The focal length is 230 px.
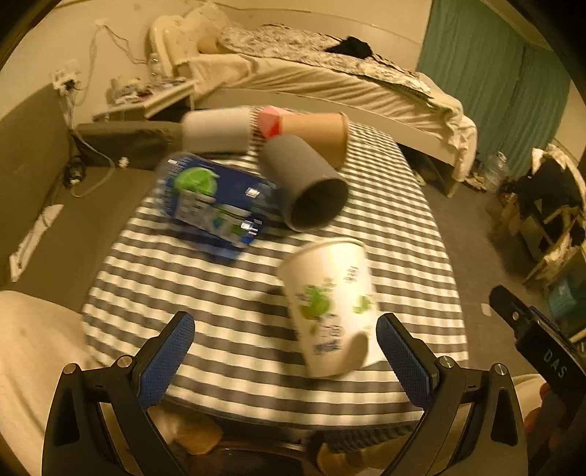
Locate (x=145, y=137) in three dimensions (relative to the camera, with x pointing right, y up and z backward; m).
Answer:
(-0.450, 0.369, -0.557)

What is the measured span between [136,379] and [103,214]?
0.658m

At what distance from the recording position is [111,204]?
1.681 ft

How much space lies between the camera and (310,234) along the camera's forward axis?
0.238 m

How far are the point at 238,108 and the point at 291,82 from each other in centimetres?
101.3

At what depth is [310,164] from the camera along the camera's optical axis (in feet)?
0.657

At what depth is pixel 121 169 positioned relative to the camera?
2.003 feet

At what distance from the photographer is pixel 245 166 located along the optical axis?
0.985 ft

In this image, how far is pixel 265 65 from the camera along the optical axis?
933mm

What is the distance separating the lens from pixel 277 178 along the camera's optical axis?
211 millimetres

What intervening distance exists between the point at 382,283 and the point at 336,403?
0.124 meters

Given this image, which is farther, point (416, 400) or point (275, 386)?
point (275, 386)

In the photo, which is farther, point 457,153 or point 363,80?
point 457,153

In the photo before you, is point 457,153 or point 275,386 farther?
point 457,153

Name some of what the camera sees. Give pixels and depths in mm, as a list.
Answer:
- dark grey cup (306, 185): 186 mm
- blue plastic package (216, 201): 170 mm
- striped table (227, 293): 186 mm
- brown cup (319, 133): 257 mm
- white paper cup (332, 306): 128 mm
- light grey cup (218, 130): 273 mm

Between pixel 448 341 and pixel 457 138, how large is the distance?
1446 mm

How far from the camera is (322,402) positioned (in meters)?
0.139

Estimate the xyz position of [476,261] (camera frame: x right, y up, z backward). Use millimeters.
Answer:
(1134, -63, -974)
